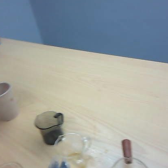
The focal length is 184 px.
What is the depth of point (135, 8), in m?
1.441
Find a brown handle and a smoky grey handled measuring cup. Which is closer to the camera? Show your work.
Brown handle: pixel (127, 149), depth ≈ 34.9 cm
Smoky grey handled measuring cup: pixel (49, 125), depth ≈ 44.3 cm
Depths: 34.9 < 44.3
Closer: brown handle
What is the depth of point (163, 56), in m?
1.515
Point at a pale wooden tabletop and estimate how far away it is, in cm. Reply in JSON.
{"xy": [119, 94], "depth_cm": 55.3}
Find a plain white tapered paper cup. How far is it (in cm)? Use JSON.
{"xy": [2, 100], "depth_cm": 49.3}
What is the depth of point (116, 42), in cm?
173.0
